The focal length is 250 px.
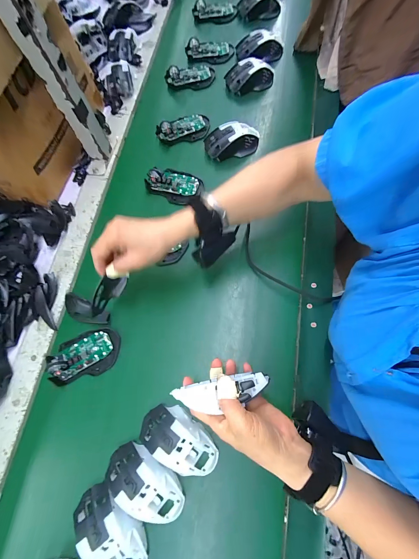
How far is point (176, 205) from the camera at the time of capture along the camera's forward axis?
0.517m

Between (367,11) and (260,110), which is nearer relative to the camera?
(367,11)

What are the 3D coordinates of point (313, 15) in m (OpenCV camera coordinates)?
(0.215, -0.517, 0.572)

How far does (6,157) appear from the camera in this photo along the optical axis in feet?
1.490

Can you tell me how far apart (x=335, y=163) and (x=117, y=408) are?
0.463 m

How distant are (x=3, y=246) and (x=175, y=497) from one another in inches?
20.41

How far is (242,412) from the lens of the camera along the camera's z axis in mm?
227

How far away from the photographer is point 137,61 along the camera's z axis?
2.353 feet

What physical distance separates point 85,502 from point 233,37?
0.997m

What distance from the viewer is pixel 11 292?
0.449 meters

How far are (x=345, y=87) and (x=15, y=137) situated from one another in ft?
2.083

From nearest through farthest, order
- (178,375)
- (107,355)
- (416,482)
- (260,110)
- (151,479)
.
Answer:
(416,482) < (151,479) < (107,355) < (178,375) < (260,110)

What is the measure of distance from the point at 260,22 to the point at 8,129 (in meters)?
0.675

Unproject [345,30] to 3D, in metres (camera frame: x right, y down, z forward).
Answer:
(0.256, -0.444, 0.514)

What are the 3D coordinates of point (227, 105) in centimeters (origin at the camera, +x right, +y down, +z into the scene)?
(4.8, -37.9, 62.8)

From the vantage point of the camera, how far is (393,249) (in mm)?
222

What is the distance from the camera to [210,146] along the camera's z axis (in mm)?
551

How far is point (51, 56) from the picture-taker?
44.0 cm

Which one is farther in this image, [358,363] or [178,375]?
[178,375]

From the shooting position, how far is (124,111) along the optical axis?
652 mm

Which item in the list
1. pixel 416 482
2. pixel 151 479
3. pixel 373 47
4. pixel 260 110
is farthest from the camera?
pixel 260 110

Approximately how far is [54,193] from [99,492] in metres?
0.529

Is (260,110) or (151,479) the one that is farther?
(260,110)
